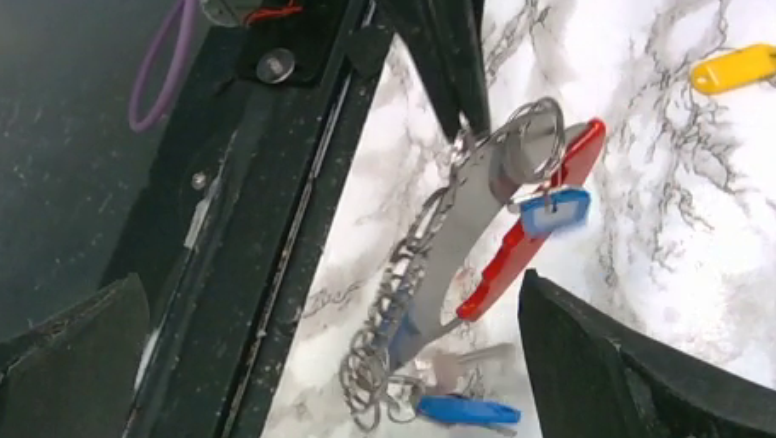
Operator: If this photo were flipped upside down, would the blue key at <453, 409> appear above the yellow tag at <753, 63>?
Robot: yes
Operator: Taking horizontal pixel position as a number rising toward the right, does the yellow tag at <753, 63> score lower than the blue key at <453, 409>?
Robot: no
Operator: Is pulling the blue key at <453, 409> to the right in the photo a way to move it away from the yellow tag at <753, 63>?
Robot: no
